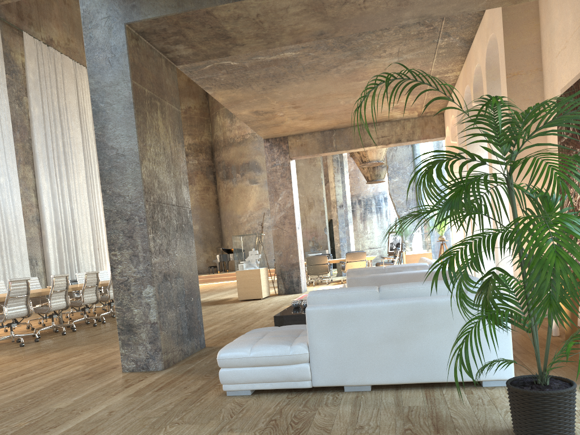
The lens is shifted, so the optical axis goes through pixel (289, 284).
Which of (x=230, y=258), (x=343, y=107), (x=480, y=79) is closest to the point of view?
(x=480, y=79)

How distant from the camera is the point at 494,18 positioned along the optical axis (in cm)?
590

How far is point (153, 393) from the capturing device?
3974 millimetres

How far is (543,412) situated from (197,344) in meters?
4.05

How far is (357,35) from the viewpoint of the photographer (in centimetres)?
672

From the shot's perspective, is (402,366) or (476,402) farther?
(402,366)

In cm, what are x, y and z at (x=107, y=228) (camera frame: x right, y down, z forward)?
(-176, -54, 481)

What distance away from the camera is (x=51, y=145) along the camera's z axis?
16.4 meters

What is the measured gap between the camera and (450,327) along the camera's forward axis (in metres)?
3.32

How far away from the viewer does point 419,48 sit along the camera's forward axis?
7.40 meters

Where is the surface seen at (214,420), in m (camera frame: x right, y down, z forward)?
(-0.48, 0.86, 3.15)

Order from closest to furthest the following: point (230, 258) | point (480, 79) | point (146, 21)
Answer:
point (146, 21), point (480, 79), point (230, 258)

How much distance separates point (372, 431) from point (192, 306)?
3336 mm

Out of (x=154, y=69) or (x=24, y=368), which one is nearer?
(x=154, y=69)

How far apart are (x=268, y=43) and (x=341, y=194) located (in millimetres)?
12959

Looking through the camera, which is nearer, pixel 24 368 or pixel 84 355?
pixel 24 368

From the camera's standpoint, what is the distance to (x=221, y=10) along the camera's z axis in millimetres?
4520

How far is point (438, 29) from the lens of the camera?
6783 mm

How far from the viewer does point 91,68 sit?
4706 millimetres

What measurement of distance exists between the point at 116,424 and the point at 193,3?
365 centimetres

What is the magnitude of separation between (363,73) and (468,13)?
214 cm

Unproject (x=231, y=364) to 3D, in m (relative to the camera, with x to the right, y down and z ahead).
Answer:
(-0.43, 0.58, 3.63)

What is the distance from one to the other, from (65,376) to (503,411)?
4031 mm
